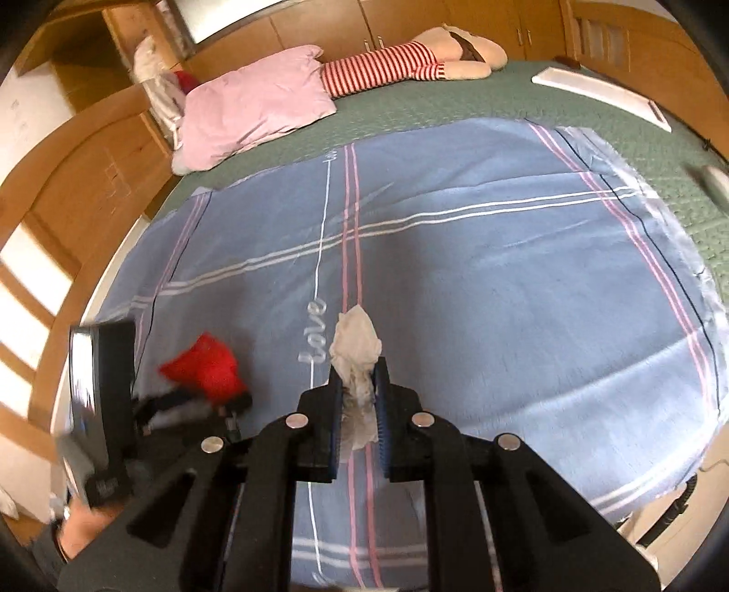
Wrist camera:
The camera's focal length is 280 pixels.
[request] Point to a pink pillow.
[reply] (254, 109)
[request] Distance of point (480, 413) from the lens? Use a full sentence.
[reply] The distance from the camera to point (480, 413) is 17.0 centimetres.
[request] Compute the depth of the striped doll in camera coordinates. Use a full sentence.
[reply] The striped doll appears at a camera distance of 69.1 centimetres.
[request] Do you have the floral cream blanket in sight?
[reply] no
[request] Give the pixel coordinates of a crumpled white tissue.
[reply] (357, 346)
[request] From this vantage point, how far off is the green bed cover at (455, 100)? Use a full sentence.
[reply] In camera coordinates, the green bed cover at (455, 100) has a depth of 53.0 centimetres.
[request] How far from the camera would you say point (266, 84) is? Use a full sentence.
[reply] Point (266, 84) lies at roughly 65.0 centimetres from the camera.
